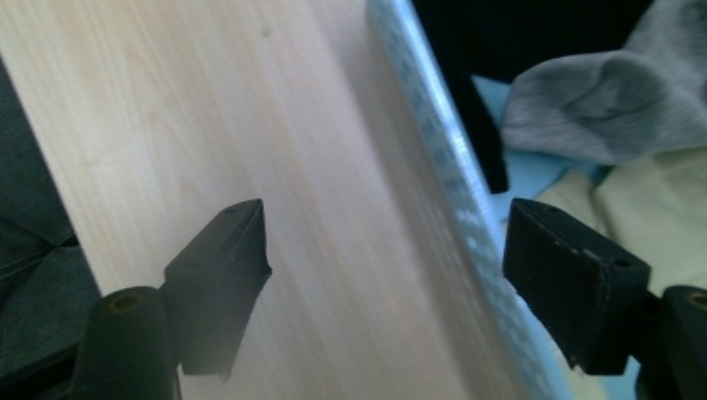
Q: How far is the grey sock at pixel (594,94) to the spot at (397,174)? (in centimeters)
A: 10.5
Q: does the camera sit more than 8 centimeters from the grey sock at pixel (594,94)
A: yep
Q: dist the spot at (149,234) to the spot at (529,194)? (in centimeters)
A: 21.9
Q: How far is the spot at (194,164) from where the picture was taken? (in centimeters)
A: 21.0
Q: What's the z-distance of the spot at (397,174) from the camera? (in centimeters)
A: 20.7
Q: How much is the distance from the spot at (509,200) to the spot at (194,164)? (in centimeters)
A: 18.1
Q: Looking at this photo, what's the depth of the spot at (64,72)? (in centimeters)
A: 21.2
